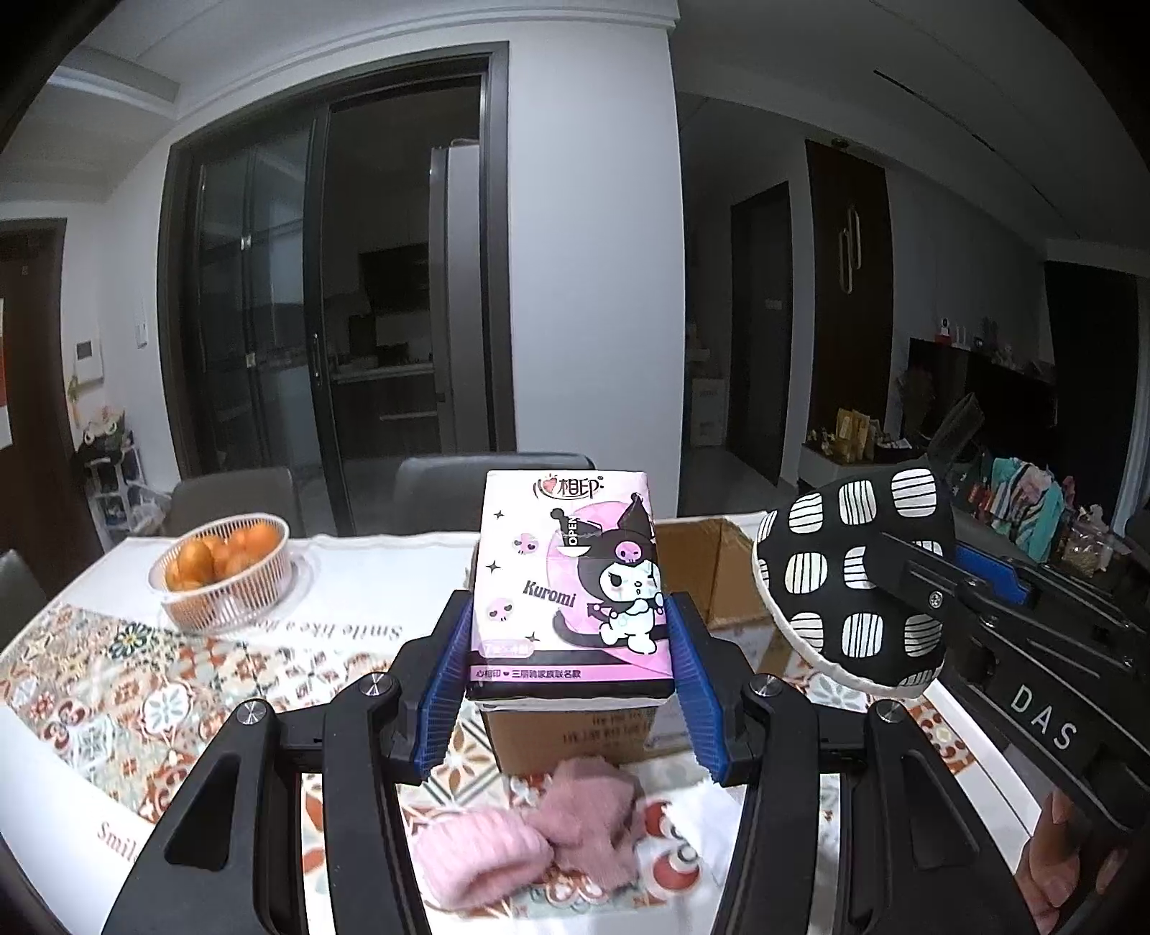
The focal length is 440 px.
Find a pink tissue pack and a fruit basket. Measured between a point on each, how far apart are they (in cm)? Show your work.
Pink tissue pack: pixel (568, 631), depth ≈ 10.4 cm
Fruit basket: pixel (229, 582), depth ≈ 42.5 cm
Difference in the image plane ≈ 43.3 cm
Depth difference = 42.5 − 10.4 = 32.1 cm
Total distance = √(difference in the image plane² + depth difference²) = √(43.3² + 32.1²) = 53.9 cm
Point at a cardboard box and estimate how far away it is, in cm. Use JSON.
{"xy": [704, 557], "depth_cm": 41.1}
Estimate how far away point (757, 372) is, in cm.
303.4
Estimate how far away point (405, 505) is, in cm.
74.2
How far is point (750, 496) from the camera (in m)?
2.68
